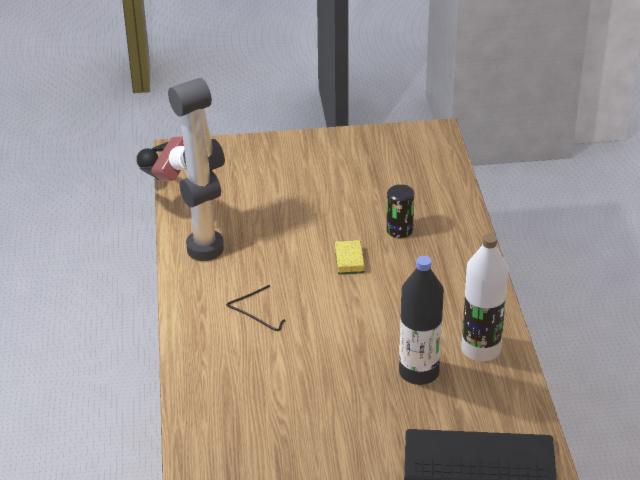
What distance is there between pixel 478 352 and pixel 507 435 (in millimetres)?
240

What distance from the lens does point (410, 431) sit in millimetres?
2858

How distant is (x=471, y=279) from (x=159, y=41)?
2.856 m

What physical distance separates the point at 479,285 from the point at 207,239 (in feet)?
2.400

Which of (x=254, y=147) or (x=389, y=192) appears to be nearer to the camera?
(x=389, y=192)

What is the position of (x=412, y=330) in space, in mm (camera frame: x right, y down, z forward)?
(194, 190, 2892)

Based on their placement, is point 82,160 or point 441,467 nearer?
point 441,467

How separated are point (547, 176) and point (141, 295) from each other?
145.8cm

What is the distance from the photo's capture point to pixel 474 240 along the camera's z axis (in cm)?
337.5

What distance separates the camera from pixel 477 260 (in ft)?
9.512

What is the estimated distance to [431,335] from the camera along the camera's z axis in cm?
290.0

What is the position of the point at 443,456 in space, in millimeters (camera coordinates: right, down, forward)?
(251, 440, 2802)

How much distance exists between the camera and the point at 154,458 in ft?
12.188

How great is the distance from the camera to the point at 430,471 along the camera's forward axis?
2.770 meters

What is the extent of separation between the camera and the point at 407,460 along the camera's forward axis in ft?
9.169

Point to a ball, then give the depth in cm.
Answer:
(146,157), 345.3 cm

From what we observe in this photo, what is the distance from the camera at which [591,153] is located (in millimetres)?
4815

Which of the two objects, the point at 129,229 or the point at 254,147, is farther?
the point at 129,229
